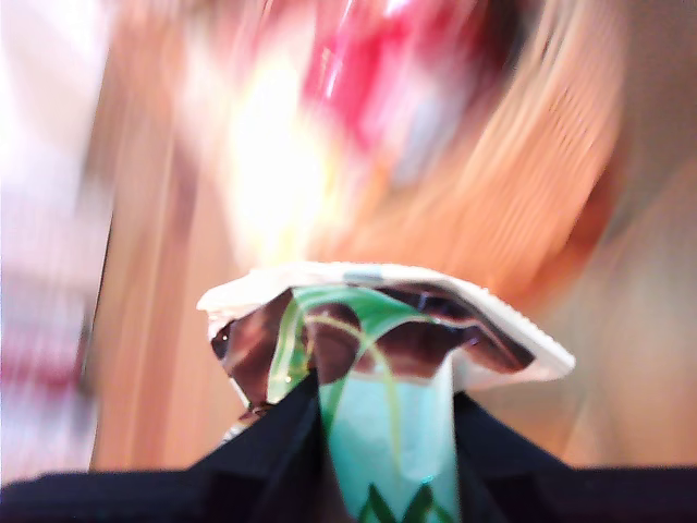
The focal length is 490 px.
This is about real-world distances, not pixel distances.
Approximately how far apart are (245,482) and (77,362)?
54.5 cm

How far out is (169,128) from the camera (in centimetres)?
59.4

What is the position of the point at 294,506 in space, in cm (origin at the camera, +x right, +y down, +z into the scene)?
(-1.1, 4.3, 9.0)

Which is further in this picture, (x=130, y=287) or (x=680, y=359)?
(x=130, y=287)

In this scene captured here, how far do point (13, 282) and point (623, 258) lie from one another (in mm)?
531

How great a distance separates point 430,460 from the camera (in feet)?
0.269

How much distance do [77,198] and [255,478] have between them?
0.710 meters

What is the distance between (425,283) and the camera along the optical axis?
10.9 cm

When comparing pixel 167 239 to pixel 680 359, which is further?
pixel 167 239

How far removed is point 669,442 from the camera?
0.780 ft

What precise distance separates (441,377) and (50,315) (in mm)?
539

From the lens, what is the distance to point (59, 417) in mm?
496

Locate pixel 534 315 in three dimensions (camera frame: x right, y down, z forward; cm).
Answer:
(10.5, 2.8, 29.1)

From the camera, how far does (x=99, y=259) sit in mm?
578

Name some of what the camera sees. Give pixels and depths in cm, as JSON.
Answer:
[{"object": "white-green bag", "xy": [381, 349], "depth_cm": 9.5}]

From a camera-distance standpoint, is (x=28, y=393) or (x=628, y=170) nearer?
(x=628, y=170)

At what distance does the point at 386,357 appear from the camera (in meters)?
0.093

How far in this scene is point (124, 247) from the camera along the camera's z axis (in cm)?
56.8
